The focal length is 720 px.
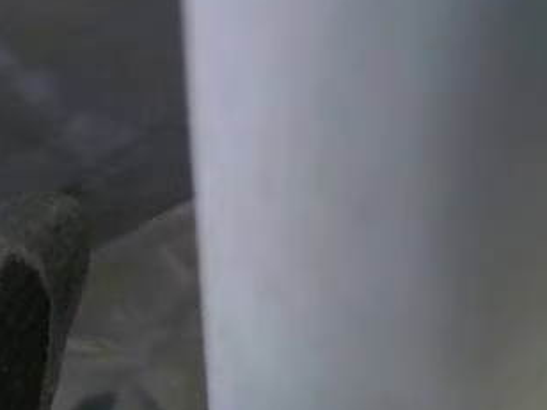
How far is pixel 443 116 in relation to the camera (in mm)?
43

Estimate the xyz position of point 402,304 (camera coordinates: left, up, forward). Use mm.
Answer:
(-9, -7, 49)

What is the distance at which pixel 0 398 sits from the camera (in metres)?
0.072

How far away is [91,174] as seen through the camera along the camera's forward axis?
0.207m

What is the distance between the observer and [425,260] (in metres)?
0.047

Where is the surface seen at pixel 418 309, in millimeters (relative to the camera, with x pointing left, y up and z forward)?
(-10, -7, 50)

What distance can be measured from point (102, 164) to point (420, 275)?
0.567 ft

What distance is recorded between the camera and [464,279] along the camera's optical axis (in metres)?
0.048

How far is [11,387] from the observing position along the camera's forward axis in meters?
0.074

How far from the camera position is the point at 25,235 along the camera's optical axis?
7.9 centimetres

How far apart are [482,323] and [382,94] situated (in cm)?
1.8

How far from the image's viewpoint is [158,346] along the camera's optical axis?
6.59 inches

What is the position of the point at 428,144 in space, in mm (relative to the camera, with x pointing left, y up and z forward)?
(-10, 4, 44)

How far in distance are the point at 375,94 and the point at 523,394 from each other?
0.082 ft

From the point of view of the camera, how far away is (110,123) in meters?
0.222
